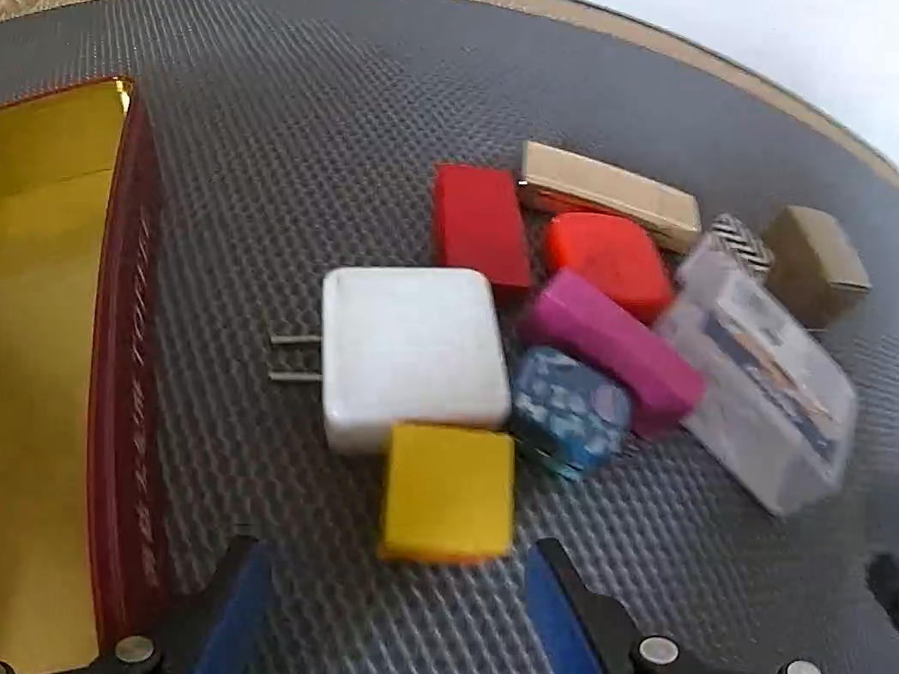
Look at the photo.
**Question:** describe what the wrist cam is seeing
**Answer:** A gripper is over a yellow block, with a white plug adapter, assorted colored blocks, a clear plastic case and a gold-lined red container around it.

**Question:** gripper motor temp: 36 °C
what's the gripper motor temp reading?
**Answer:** 36 °C

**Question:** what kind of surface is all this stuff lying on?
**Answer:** dark gray textured mat

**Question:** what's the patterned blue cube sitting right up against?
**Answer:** the magenta block

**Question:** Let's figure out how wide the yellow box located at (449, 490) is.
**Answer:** Approx. 3.3 cm

